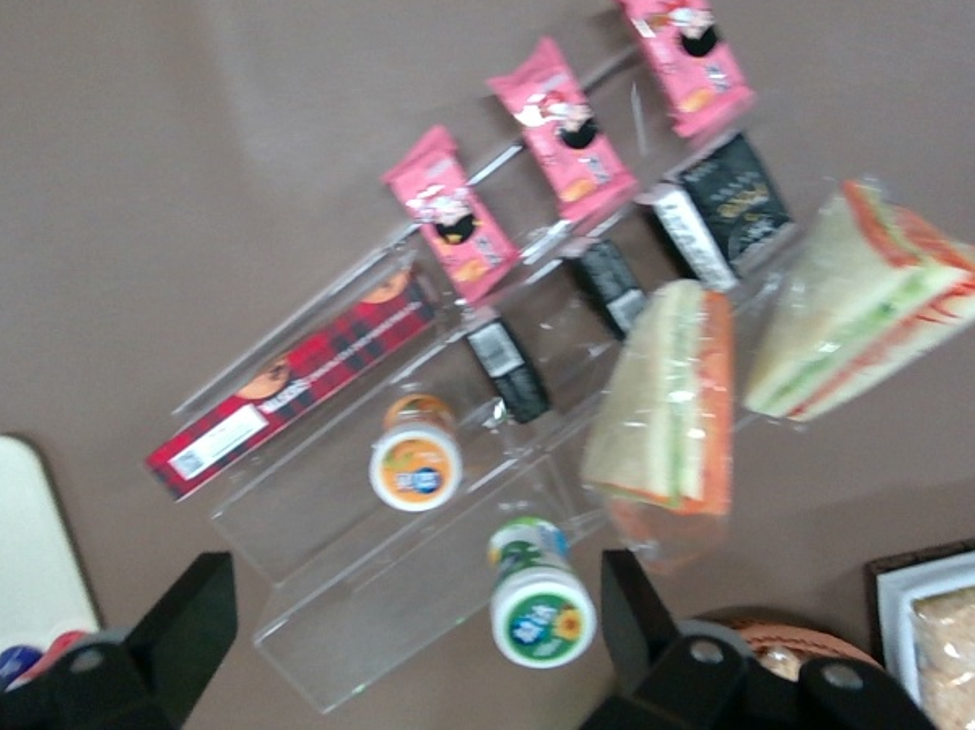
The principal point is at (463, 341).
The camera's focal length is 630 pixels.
### What is the position of the sandwich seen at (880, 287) relative to the gripper's fingertip point, as x, y, z in cm with camera axes x right, y forward, z up?
(21.1, 14.4, 7.9)

